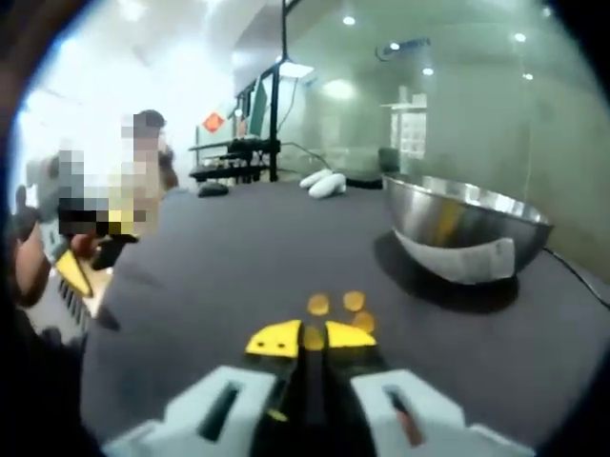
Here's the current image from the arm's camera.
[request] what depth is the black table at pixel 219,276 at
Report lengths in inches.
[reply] 6.9 in
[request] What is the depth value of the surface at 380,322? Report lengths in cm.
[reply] 12.8 cm
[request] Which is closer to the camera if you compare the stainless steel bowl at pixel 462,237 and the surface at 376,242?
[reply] the stainless steel bowl at pixel 462,237
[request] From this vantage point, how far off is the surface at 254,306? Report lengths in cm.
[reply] 14.2 cm
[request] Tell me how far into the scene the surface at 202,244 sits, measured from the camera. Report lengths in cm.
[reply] 23.5 cm
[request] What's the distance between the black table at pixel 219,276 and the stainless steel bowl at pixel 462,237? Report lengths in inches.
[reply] 8.0 in
